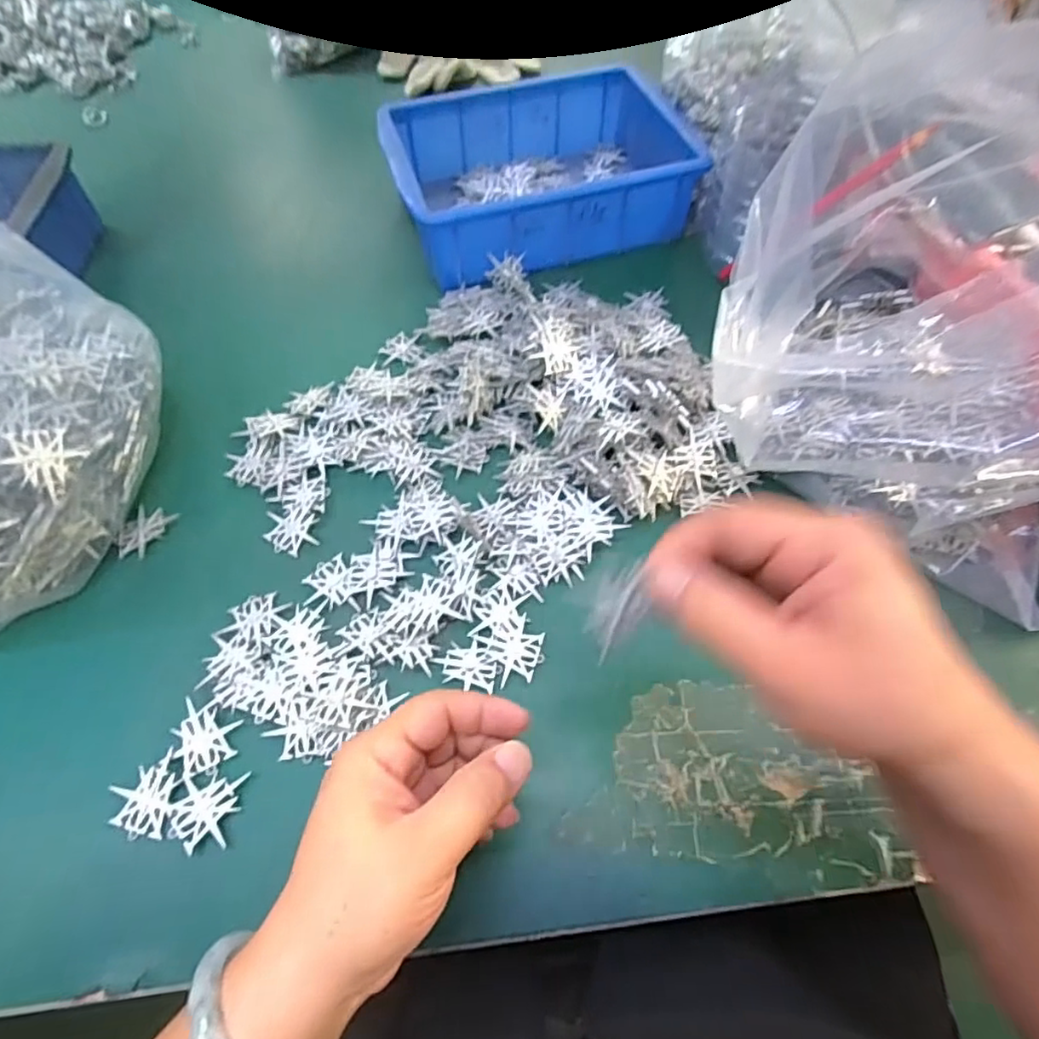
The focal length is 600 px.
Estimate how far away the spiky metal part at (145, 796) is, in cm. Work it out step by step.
Opposite edges: (159, 759), (159, 841)
Physical size ≈ 4.1 cm
Size in the image = 841 - 759 = 82 px
Depth = focal length * physical size / size in the image = 600 * 4.1 / 82 = 30.0 cm
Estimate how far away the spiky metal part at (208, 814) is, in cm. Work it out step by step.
Opposite edges: (188, 778), (188, 856)
Physical size ≈ 3.9 cm
Size in the image = 856 - 778 = 78 px
Depth = focal length * physical size / size in the image = 600 * 3.9 / 78 = 30.0 cm
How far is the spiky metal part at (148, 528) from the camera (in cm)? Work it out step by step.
Opposite edges: (161, 507), (119, 559)
Physical size ≈ 4.2 cm
Size in the image = sqrt((161 - 119)^2 + (559 - 507)^2) = 67 px
Depth = focal length * physical size / size in the image = 600 * 4.2 / 67 = 37.6 cm
